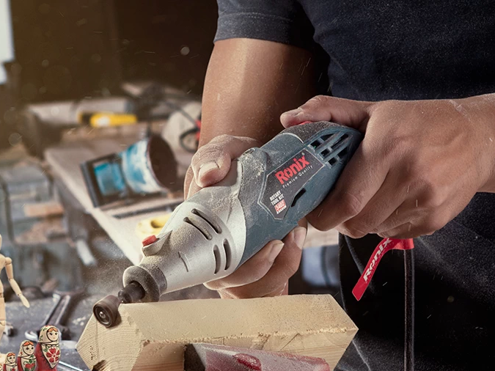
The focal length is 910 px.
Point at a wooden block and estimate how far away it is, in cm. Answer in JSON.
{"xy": [209, 321], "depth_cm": 76.1}
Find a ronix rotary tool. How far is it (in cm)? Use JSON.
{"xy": [237, 214], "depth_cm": 77.2}
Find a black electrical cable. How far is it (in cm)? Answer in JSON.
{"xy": [408, 343], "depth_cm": 91.8}
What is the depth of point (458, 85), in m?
0.879
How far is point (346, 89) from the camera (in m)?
0.955
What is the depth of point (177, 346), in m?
0.726
